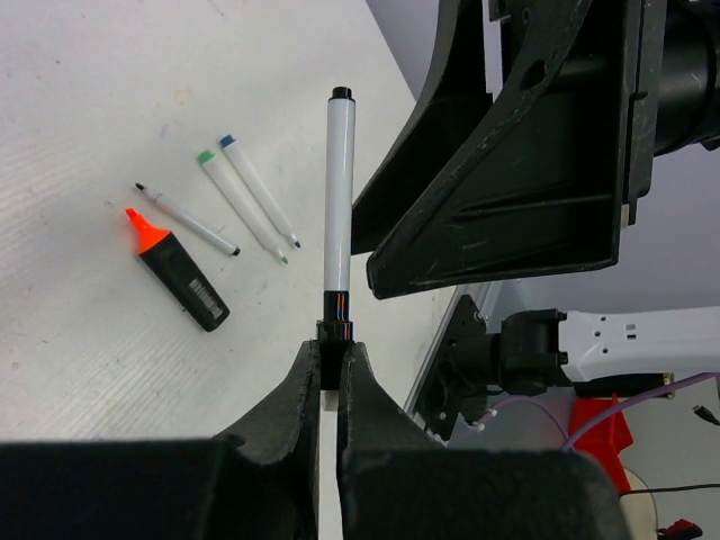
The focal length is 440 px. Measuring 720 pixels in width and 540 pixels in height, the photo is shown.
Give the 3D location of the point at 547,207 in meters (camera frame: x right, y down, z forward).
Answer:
(0.061, -0.022, 0.149)

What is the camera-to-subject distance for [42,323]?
0.806 feet

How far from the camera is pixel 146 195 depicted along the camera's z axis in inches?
11.87

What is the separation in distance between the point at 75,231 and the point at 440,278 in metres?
0.24

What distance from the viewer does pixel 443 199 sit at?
0.468ft

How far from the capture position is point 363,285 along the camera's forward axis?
46.9 centimetres

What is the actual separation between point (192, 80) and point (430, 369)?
386 millimetres

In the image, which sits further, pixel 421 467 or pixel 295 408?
pixel 295 408

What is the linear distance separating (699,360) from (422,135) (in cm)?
39.3

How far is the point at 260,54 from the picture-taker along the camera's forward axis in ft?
1.34

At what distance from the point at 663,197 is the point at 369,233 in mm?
610

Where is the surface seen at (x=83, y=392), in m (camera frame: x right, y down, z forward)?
(-0.167, 0.070, 0.255)

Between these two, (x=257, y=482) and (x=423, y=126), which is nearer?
(x=257, y=482)

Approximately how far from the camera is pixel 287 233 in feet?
1.29

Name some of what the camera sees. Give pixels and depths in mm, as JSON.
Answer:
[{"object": "small black pen cap", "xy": [341, 93], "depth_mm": 151}, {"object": "white pen", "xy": [339, 203], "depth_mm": 150}]

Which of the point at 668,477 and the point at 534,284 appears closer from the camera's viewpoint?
the point at 534,284

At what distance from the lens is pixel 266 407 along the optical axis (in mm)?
91

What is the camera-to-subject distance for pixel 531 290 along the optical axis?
2.677ft
